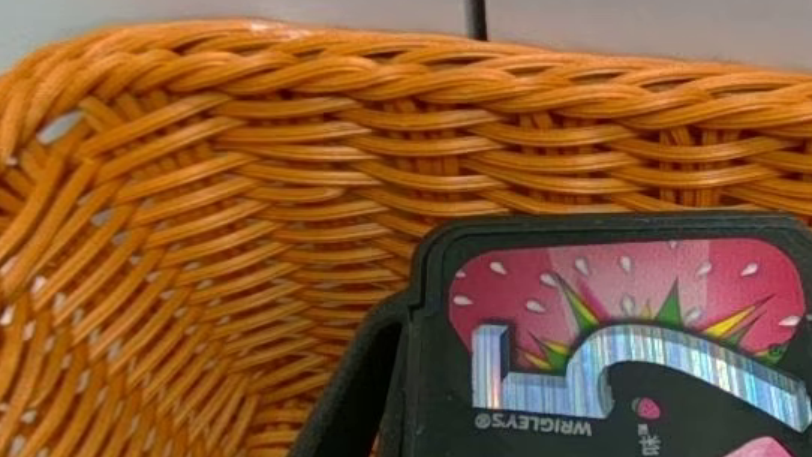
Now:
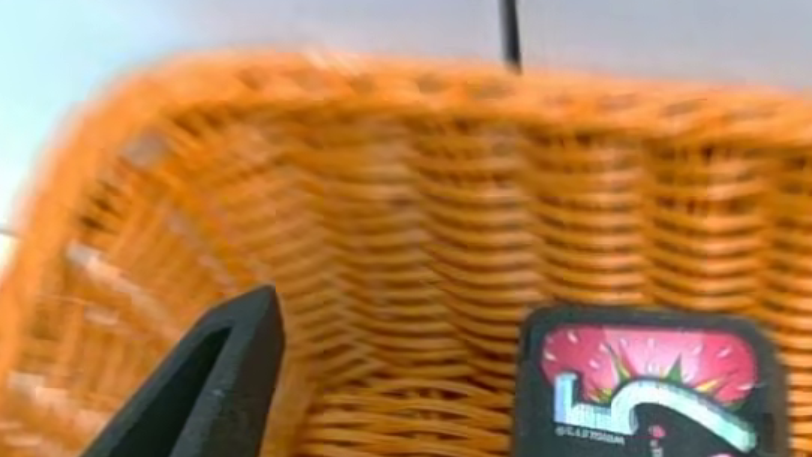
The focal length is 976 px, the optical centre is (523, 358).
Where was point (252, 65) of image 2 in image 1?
[181, 30]
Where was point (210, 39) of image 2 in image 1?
[133, 2]
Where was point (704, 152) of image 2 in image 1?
[694, 131]
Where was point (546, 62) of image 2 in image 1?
[514, 29]
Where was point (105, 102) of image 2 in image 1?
[10, 69]
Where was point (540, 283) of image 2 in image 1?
hidden
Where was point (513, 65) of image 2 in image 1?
[476, 33]
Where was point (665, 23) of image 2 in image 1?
out of view
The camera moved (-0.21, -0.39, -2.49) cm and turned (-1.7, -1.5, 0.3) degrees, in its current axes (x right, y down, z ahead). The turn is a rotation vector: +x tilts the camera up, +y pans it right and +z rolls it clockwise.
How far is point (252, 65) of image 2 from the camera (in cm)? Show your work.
In image 1: (181, 30)
Lens distortion: small
Corrected for the turn = (181, 30) rotated by (1.7, 1.5, -0.3) degrees = (204, 2)
Disparity in y = 2 − 65 = -63 px
Pixels from centre = 2 − 358 = -356 px
Depth = (focal length × move down − pixels from centre × move ahead) ÷ disparity = (976 × (-0.39) − (-356) × (-2.49)) ÷ (-63) = (-380.64 − 886.44) ÷ (-63) = -1267.08 ÷ (-63) = 20.1 cm
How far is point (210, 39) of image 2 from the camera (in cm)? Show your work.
In image 1: (133, 2)
Lens distortion: small
Corrected for the turn = (133, 2) rotated by (1.7, 1.5, -0.3) degrees = (156, -25)
Disparity in y = -25 − 39 = -64 px
Pixels from centre = -25 − 358 = -383 px
Depth = (focal length × move down − pixels from centre × move ahead) ÷ disparity = (976 × (-0.39) − (-383) × (-2.49)) ÷ (-64) = (-380.64 − 953.67) ÷ (-64) = -1334.31 ÷ (-64) = 20.8 cm
